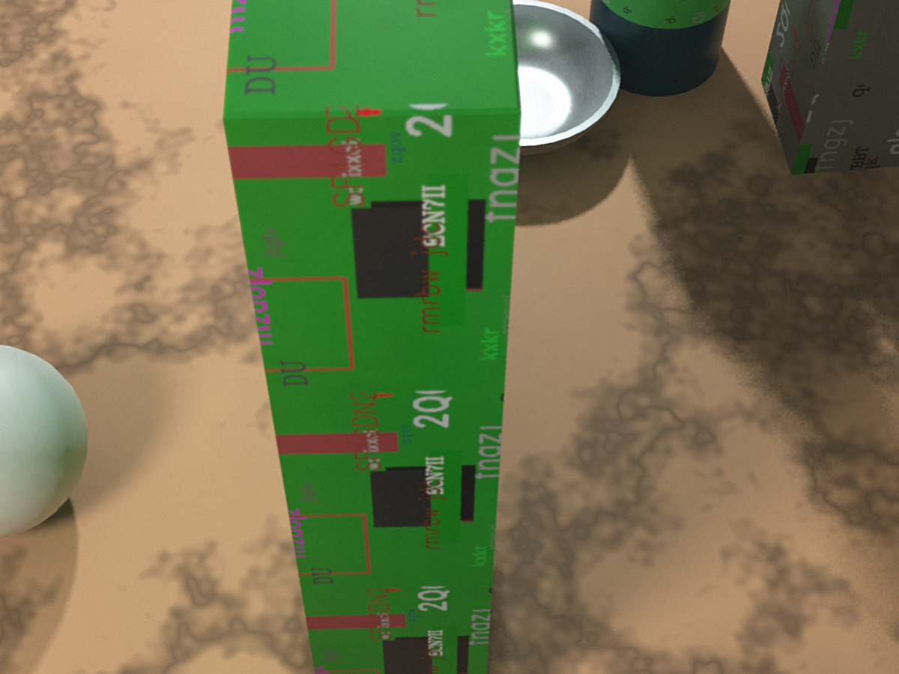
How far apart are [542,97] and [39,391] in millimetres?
266

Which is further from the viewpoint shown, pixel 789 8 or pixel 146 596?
pixel 789 8

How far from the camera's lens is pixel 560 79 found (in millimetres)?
666

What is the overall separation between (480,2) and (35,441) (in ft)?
0.911

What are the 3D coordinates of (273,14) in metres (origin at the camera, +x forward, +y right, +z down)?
(0.278, -0.032, -0.059)

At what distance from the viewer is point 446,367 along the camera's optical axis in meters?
0.328

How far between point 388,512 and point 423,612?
0.193 feet

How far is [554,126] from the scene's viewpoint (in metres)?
0.650

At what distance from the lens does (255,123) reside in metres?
0.265

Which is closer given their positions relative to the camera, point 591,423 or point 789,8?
point 591,423

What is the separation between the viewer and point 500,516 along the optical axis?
54.5 cm

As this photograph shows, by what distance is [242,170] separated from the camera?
0.901 feet

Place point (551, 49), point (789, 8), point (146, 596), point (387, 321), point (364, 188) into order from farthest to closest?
1. point (551, 49)
2. point (789, 8)
3. point (146, 596)
4. point (387, 321)
5. point (364, 188)

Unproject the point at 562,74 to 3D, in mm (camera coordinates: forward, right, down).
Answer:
(666, 50, -115)

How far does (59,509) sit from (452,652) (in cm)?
17.3

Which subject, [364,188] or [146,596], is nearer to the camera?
[364,188]

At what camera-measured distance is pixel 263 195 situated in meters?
0.280

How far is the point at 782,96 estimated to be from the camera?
64.2cm

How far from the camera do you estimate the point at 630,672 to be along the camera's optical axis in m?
0.510

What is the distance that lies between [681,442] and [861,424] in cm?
6.9

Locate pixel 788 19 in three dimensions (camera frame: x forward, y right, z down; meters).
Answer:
(0.625, 0.140, -0.131)

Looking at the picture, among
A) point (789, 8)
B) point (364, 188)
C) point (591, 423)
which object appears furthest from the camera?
point (789, 8)

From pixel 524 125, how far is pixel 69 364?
0.216m
